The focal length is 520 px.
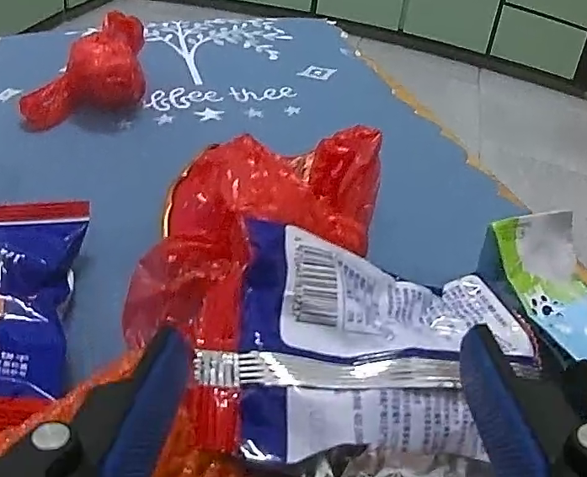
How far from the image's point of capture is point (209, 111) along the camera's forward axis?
33.6cm

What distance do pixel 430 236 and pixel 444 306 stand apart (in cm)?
9.9

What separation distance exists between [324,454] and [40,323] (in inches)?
3.87

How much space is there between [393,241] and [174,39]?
0.291 m

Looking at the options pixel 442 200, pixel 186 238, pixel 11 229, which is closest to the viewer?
pixel 186 238

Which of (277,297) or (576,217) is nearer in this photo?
(277,297)

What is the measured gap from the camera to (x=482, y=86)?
1.790m

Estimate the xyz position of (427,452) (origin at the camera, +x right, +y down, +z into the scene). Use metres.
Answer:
(0.037, 0.060, 0.133)

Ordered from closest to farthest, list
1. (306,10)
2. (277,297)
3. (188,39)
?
(277,297), (188,39), (306,10)

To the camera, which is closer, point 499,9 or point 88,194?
point 88,194

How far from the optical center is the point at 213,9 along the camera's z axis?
6.911 ft

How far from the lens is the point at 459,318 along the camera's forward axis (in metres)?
0.167

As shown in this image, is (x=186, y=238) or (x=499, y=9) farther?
(x=499, y=9)

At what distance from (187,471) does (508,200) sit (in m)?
0.264

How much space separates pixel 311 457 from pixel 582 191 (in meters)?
1.449

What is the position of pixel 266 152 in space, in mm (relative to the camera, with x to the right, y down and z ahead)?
(-10, -32, 192)

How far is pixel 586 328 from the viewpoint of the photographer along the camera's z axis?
7.63 inches

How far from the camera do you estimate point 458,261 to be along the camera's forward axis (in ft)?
0.827

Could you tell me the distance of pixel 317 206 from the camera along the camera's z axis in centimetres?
17.7

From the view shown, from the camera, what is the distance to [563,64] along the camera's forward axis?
5.908 feet

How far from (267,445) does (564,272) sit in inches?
6.46

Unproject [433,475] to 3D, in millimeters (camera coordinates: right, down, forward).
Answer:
(40, 70, 136)

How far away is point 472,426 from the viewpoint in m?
0.137
